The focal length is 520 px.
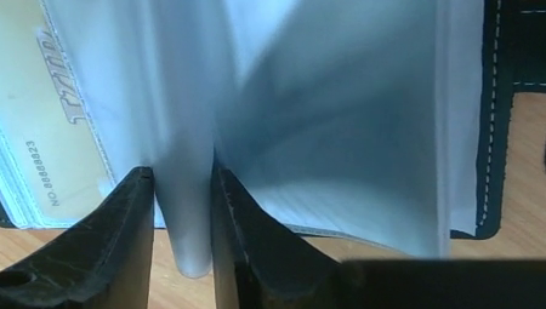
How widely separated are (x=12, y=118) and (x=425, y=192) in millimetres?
110

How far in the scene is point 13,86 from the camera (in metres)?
0.132

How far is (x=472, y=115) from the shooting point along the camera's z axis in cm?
12.5

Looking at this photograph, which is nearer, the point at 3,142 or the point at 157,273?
the point at 3,142

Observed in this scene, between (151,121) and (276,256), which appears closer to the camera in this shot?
(276,256)

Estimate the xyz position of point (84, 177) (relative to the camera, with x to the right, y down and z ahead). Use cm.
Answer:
(-5.6, 0.7, 14.8)

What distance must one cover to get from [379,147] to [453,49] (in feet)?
0.087

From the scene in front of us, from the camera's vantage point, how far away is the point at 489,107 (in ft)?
0.406

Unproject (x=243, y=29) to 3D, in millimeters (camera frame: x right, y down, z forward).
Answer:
(-7, -28, 116)

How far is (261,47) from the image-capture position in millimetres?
118

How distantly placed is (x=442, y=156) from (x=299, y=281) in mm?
64

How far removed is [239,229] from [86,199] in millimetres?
76

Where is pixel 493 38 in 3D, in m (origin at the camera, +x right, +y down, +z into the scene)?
(0.045, -0.024, 0.115)

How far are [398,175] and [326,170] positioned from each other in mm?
16

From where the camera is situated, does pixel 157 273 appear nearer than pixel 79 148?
No

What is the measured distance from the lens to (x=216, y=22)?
0.117 m

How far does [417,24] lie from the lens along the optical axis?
0.357 ft

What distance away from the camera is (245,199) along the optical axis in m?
0.115

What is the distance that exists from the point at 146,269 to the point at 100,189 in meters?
0.044

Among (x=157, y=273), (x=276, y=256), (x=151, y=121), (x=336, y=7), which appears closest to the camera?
(x=276, y=256)

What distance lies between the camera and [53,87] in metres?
0.131

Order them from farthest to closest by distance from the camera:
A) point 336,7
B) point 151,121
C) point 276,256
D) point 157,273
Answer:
1. point 157,273
2. point 151,121
3. point 336,7
4. point 276,256

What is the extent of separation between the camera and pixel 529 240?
0.150 metres
